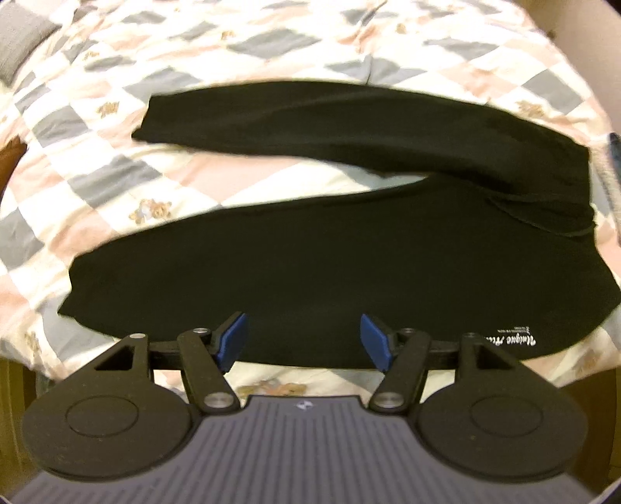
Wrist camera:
* **the surface at x=505, y=283 distance from lens:** 296 millimetres
* **the checked quilt seen at x=116, y=174 vs the surface at x=434, y=229 farther:** The checked quilt seen at x=116, y=174
* **which nearer the surface at x=439, y=285 or the surface at x=484, y=32:** The surface at x=439, y=285
